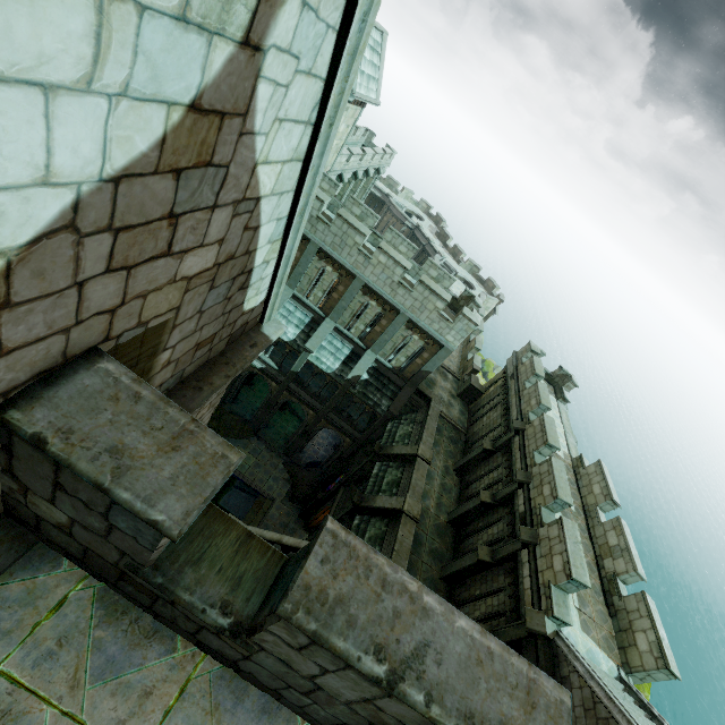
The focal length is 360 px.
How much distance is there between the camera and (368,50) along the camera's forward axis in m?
18.6

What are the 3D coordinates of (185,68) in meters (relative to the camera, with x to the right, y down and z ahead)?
(-0.82, -1.36, 1.68)

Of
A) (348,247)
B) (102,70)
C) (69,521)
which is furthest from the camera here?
(348,247)

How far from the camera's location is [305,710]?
3.09 m

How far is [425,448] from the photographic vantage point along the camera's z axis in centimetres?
1916

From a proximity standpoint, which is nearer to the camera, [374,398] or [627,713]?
[627,713]

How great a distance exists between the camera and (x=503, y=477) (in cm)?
1730

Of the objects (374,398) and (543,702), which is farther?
(374,398)

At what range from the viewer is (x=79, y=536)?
2.68 m

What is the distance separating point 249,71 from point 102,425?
7.48 ft

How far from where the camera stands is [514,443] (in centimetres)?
1792

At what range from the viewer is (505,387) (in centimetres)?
2312

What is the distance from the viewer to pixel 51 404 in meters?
2.21

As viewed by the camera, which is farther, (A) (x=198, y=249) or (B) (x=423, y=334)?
(B) (x=423, y=334)

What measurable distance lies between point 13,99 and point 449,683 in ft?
12.2

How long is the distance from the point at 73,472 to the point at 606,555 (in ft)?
58.2

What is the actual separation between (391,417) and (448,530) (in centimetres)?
744

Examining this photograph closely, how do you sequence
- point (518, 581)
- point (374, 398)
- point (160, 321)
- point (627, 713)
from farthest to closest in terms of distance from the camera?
1. point (374, 398)
2. point (518, 581)
3. point (627, 713)
4. point (160, 321)

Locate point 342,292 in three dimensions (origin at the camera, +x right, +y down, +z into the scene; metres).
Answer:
(-1.17, -4.11, 21.38)

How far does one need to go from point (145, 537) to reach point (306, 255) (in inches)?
778

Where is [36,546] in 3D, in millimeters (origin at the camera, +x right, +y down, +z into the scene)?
(-2690, 1520, 2994)

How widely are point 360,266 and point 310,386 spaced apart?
8.89m

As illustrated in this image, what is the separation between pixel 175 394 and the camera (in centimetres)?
448
